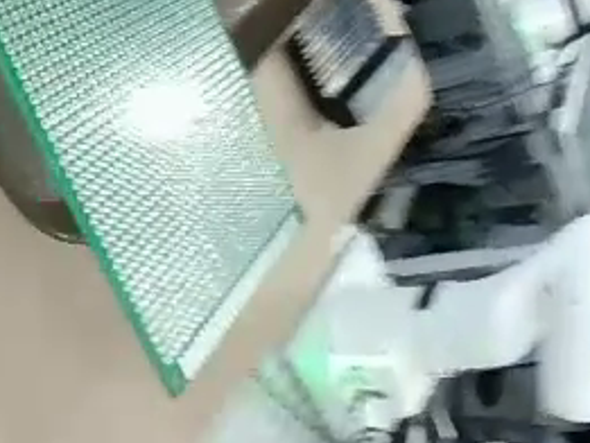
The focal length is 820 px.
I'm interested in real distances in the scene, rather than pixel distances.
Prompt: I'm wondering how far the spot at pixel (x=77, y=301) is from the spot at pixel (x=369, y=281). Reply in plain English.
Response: The distance is about 60cm.

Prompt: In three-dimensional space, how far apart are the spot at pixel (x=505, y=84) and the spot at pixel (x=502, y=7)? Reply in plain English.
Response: 20cm

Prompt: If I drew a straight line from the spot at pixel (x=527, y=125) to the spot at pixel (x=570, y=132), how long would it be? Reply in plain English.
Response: I get 11cm.

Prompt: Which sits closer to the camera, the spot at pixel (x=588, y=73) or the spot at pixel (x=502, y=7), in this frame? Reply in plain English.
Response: Going with the spot at pixel (x=502, y=7).

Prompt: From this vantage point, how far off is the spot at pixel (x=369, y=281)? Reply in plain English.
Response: I'd say 112cm.

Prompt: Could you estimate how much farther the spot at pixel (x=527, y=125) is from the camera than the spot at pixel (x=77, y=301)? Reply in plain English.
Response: I'd say 139cm.

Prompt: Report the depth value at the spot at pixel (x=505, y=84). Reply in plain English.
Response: Estimated at 192cm.

